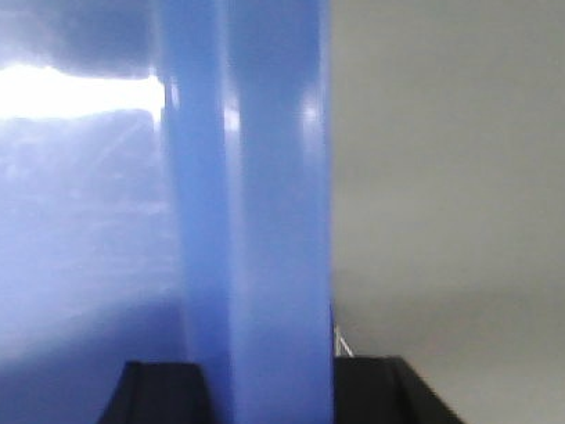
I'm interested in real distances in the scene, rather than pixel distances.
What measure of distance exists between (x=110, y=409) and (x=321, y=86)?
52 millimetres

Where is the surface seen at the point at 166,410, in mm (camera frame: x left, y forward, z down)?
(16, 92, 27)

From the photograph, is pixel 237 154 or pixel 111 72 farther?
pixel 111 72

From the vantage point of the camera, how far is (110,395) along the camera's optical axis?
128 mm

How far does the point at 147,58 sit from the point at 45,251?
1.48 inches

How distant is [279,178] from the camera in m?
0.086

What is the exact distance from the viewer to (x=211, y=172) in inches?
3.94

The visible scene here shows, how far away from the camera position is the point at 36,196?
4.43 inches

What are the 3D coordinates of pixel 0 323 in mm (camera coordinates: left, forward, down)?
(51, 122, 20)

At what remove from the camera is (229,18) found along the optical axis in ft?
0.263

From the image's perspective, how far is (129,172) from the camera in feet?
0.383

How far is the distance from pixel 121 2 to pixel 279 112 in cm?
4.8

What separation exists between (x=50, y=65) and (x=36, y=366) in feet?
0.179

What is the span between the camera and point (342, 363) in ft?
0.330

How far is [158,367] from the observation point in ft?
0.331

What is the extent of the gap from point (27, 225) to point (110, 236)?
0.54 inches

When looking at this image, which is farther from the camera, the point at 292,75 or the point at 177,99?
the point at 177,99

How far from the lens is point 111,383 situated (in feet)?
0.418

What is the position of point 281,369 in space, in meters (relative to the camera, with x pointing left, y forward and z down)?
(0.000, 0.091, 0.021)

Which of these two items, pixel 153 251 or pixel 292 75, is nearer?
pixel 292 75
